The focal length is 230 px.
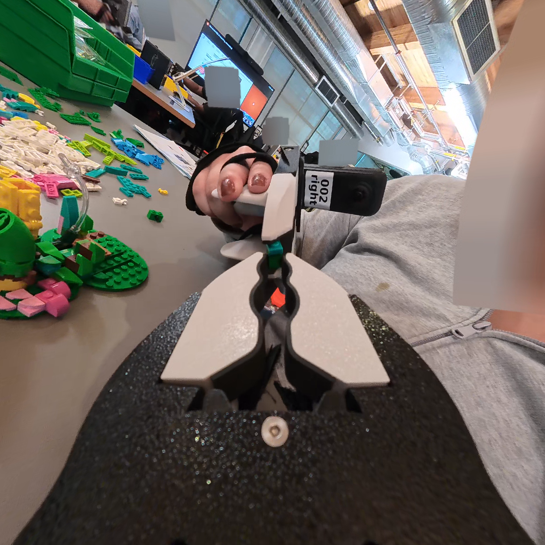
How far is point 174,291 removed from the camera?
0.23 meters

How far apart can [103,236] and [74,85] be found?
38.5 cm

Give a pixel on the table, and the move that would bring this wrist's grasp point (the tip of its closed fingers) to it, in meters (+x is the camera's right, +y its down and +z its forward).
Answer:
(88,368), offset (-0.109, 0.066, -0.009)

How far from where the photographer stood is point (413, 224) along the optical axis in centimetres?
27.9

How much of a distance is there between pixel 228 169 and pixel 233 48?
5.91m

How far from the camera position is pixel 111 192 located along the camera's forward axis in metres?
0.28

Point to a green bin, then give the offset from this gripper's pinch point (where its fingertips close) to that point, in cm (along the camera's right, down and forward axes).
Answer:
(59, 50), offset (-33.3, -33.7, 21.3)

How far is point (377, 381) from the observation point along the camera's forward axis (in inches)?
2.50

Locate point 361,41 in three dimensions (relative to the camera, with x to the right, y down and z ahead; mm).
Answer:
(1463, -3794, 3748)

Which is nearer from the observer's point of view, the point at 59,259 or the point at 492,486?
the point at 492,486

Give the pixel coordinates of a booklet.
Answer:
(171, 150)

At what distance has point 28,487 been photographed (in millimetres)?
92

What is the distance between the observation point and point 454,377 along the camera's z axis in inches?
7.15

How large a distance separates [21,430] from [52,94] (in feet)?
1.71

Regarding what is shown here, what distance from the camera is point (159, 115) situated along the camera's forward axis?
165.9 cm

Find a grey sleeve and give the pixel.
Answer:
(413, 265)

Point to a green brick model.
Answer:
(88, 265)

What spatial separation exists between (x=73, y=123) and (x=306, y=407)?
0.52m

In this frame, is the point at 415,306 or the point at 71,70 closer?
the point at 415,306

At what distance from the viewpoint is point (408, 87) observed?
13.178ft

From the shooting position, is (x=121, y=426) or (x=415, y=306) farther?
(x=415, y=306)

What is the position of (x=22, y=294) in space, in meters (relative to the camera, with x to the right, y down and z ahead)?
(-0.145, 0.013, 0.133)
